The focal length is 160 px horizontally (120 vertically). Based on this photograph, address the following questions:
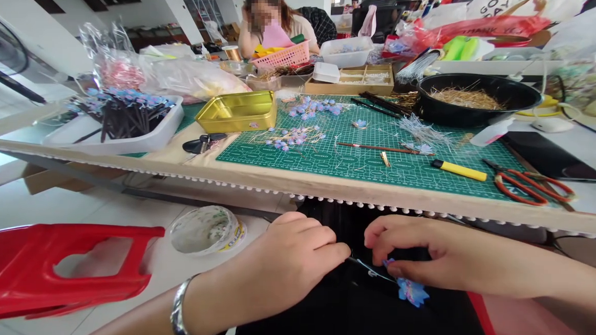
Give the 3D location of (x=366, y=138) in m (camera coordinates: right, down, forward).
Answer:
(0.166, -0.094, 0.381)

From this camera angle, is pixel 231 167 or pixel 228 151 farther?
pixel 228 151

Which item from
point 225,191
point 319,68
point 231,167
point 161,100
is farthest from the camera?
point 225,191

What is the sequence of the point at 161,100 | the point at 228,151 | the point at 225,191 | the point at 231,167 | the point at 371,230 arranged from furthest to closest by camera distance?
the point at 225,191
the point at 161,100
the point at 228,151
the point at 231,167
the point at 371,230

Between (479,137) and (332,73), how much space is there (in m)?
0.464

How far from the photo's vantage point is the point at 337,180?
11.68 inches

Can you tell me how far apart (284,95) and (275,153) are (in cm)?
37.7

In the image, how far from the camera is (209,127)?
44.3 centimetres

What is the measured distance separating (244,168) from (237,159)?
0.046m

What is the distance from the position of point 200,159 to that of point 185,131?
0.563 feet

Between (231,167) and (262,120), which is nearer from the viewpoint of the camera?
(231,167)

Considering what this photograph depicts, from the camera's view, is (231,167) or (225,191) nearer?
(231,167)

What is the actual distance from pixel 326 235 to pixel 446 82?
0.636 meters

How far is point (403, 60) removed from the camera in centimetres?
64.1

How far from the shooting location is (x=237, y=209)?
41.49 inches

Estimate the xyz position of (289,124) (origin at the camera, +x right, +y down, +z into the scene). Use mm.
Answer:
(-22, -162, 450)

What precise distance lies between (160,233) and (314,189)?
4.180ft

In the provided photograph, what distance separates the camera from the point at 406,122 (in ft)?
1.298

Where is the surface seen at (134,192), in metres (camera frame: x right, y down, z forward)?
(-1.143, 0.232, 1.179)

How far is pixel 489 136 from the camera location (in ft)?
1.021

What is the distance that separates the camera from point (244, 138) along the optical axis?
41.9 cm

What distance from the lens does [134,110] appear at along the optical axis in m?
0.402

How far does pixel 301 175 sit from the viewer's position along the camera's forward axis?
309 mm
